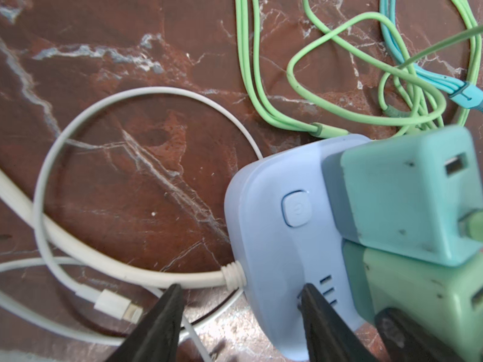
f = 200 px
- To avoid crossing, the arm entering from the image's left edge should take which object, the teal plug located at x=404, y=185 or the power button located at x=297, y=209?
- The power button
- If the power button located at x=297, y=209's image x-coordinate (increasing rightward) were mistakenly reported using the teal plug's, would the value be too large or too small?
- Too large
